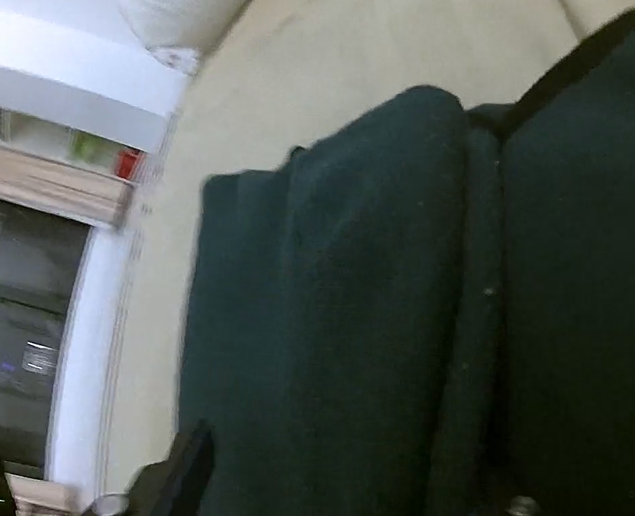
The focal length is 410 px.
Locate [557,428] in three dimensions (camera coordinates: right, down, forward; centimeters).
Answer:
(6.1, 4.0, 8.5)

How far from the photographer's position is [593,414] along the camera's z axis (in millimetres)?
79

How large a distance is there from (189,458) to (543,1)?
0.227 meters

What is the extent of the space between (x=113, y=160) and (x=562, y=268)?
7.896 ft

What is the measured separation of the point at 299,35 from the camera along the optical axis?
41.0 cm

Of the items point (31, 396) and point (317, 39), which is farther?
point (31, 396)

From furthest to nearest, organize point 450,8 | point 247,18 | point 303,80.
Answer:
point 247,18
point 303,80
point 450,8

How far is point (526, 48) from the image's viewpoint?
0.149 meters

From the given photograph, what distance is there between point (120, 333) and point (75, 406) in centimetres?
148.5

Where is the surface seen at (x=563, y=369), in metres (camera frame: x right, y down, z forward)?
(0.063, 0.026, 0.089)

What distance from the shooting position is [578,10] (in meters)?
0.127

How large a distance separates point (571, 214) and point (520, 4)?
0.427 feet

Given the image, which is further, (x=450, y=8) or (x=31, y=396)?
(x=31, y=396)

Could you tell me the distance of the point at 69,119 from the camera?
1.697 m

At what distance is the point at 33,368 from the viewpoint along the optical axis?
1.830 metres

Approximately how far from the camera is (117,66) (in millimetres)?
1670

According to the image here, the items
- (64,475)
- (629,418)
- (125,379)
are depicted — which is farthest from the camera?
(64,475)

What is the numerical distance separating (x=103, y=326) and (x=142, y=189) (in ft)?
2.599

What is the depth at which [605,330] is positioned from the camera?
0.085 meters

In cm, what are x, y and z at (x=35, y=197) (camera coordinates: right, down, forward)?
(-154.0, -39.1, 190.3)

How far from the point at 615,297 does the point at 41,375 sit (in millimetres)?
2445

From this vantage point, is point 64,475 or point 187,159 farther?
point 64,475

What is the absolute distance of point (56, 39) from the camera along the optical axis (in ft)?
4.966
